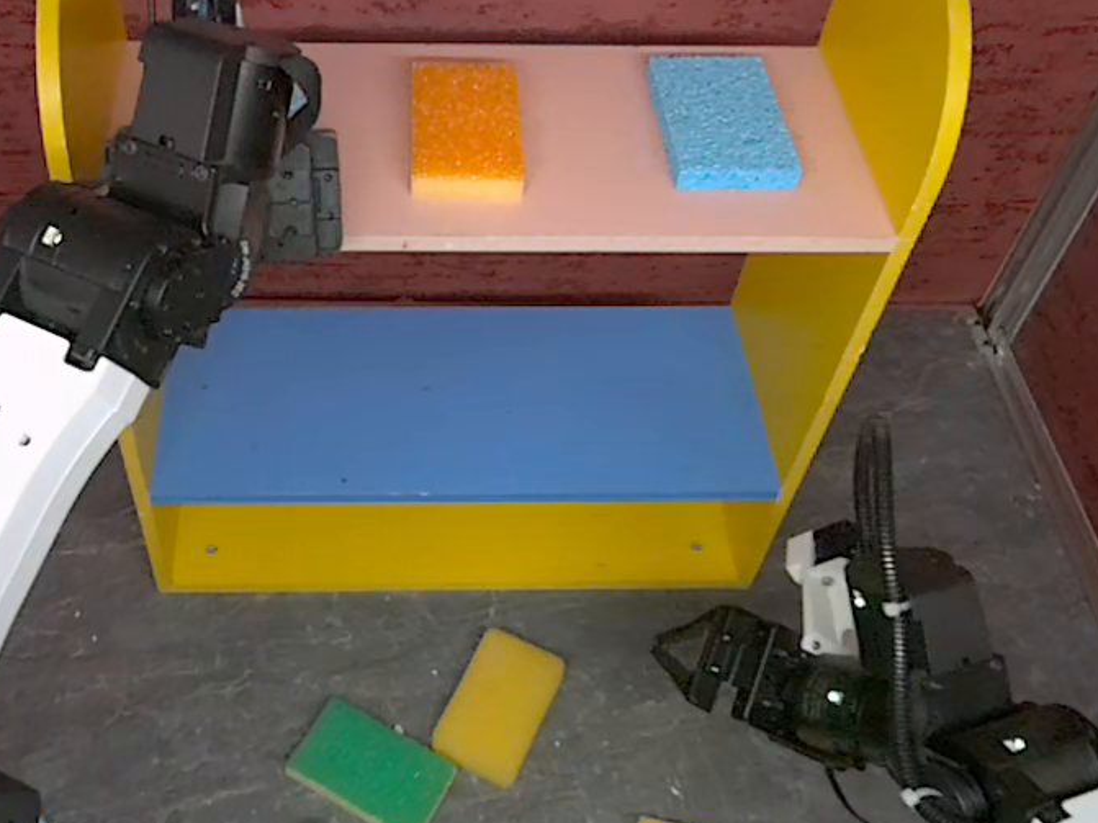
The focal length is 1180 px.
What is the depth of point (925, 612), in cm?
61.8
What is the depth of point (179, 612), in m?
1.01
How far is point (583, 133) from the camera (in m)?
0.76
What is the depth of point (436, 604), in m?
1.01
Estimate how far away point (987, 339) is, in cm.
125.6
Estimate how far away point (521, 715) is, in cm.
94.1
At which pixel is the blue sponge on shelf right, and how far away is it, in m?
(725, 130), 0.752 m
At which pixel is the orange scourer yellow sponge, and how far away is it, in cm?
(465, 118), 74.9 cm
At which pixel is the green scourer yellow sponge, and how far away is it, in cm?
(382, 776), 90.3 cm
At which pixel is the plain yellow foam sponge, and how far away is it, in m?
(493, 719), 0.942 m
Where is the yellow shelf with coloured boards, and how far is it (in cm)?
(596, 305), 125.2 cm
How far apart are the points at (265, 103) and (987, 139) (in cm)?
85.9
